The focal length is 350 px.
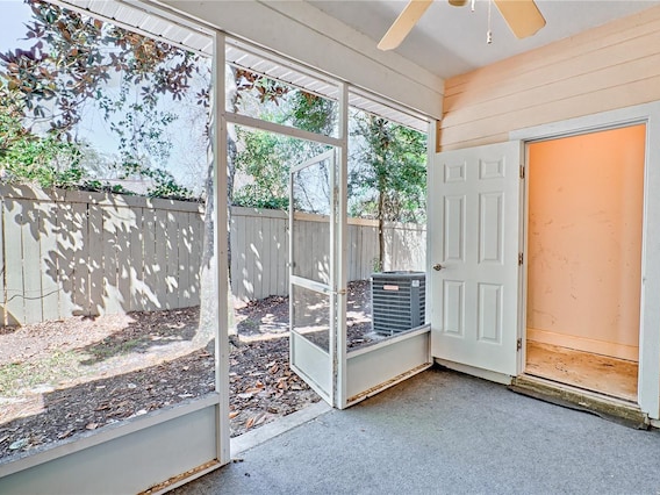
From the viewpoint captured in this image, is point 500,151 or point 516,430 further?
point 500,151

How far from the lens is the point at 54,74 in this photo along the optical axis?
185cm

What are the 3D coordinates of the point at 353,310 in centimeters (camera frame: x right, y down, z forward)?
(22, 59, 330)

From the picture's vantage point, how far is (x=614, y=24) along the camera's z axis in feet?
8.17

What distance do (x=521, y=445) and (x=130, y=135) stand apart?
3007mm

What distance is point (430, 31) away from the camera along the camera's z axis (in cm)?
262

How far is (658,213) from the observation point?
7.64ft

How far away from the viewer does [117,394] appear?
6.62ft

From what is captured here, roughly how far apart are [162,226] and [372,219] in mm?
2027

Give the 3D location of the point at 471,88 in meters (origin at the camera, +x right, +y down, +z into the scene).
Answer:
(1.30, -1.46, 3.27)

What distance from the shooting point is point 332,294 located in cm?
269

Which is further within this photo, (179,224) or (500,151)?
(500,151)

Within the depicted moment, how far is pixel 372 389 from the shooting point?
291 centimetres

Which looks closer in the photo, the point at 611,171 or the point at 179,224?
the point at 179,224

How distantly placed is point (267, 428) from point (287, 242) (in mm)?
1805

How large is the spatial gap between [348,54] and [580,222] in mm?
2900

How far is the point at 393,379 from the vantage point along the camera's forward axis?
3.11 metres

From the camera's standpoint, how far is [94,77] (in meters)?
1.99

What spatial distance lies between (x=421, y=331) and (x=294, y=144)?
2096 mm

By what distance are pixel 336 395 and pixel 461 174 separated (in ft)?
7.17

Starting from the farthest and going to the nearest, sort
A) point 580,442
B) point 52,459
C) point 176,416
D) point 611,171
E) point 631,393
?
point 611,171
point 631,393
point 580,442
point 176,416
point 52,459

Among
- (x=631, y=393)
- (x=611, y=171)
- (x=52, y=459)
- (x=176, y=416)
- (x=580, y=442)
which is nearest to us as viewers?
(x=52, y=459)

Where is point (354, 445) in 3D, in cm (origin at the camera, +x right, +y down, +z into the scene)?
(15, 121, 218)
